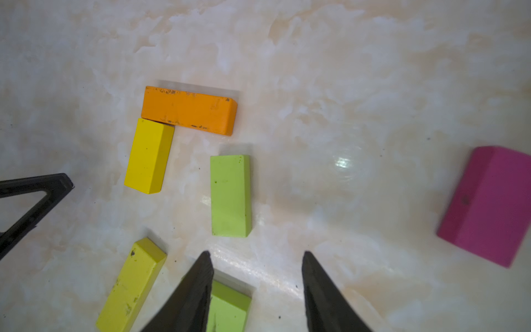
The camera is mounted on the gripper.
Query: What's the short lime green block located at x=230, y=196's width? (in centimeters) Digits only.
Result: 3.2
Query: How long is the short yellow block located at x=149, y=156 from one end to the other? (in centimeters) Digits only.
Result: 5.9
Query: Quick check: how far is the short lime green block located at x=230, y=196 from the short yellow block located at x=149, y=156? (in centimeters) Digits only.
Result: 8.3
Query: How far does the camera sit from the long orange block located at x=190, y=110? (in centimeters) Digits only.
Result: 15.6
